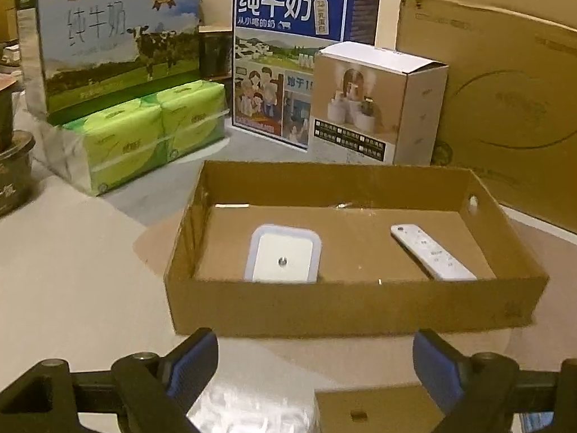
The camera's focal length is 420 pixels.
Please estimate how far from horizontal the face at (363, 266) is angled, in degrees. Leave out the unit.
0
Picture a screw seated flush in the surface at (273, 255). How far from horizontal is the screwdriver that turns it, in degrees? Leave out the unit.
55
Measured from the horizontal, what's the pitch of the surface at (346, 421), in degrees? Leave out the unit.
30
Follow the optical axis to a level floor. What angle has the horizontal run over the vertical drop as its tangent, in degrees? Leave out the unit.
57
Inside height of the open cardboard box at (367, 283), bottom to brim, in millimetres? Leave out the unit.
61
